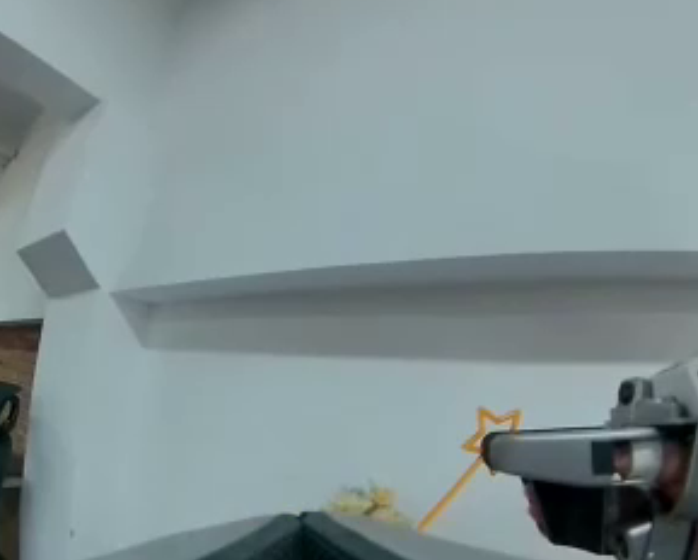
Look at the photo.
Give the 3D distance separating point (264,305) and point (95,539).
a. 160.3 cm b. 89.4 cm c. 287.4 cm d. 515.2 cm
b

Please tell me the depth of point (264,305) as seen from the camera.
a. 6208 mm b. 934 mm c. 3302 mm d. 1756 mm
b

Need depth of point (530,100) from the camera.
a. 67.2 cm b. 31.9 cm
a

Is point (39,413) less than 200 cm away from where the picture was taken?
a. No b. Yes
b

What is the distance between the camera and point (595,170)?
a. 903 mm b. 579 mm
b

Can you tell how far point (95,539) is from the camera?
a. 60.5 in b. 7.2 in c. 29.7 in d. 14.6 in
c

